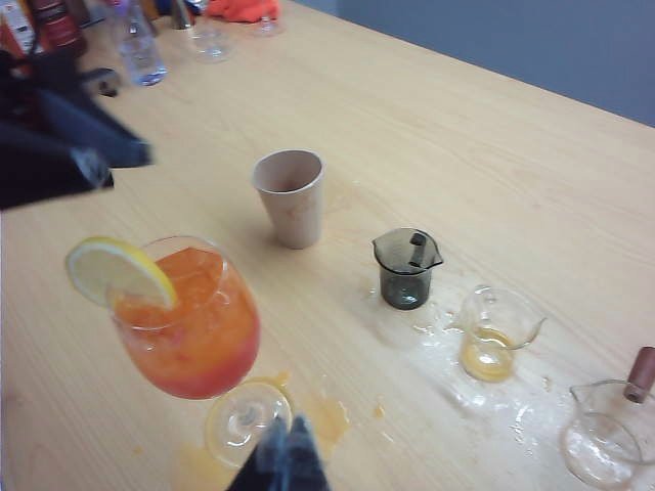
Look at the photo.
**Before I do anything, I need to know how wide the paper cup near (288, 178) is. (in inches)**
Approx. 2.4in

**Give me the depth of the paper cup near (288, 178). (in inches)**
Approx. 20.2in

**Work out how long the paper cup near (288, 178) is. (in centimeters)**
Approx. 10.5cm

